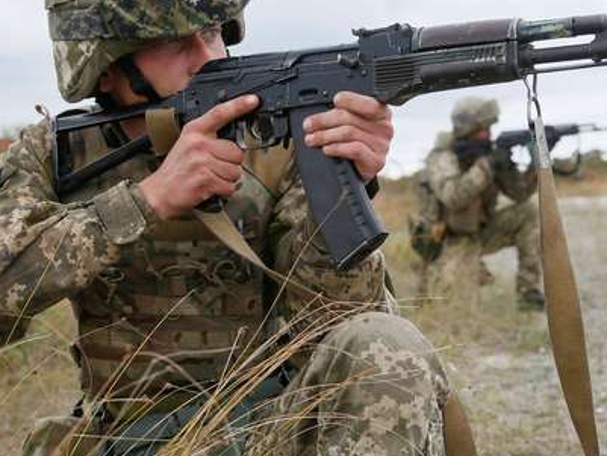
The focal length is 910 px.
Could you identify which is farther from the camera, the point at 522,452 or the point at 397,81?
the point at 522,452

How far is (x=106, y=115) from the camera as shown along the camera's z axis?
103 inches

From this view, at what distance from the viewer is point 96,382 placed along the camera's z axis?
267cm

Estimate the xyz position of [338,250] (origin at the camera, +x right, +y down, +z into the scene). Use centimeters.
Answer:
(9, 6, 234)

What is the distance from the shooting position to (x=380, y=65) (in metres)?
2.33

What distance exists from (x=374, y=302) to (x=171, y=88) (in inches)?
33.4

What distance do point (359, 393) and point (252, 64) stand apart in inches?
37.6

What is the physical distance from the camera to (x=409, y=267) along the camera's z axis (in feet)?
28.8

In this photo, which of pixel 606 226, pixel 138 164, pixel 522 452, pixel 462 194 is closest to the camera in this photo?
pixel 138 164

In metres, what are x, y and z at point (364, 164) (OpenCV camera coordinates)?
(0.16, -0.17, 2.38)

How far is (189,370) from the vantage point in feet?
8.59

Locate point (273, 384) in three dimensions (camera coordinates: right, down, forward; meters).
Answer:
(-0.08, 0.41, 2.42)

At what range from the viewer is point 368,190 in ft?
8.05

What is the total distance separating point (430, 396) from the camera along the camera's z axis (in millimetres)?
2128

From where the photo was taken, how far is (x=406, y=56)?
2294 millimetres

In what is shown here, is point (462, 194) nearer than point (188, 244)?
No

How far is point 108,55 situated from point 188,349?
2.79ft

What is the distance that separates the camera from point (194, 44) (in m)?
2.65

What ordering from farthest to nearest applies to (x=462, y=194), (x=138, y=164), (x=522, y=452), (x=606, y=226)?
(x=606, y=226) > (x=462, y=194) > (x=522, y=452) > (x=138, y=164)

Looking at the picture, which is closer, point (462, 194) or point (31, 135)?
point (31, 135)

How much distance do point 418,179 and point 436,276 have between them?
1.51 m

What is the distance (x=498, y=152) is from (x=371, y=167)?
5.98m

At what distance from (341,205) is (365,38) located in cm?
44
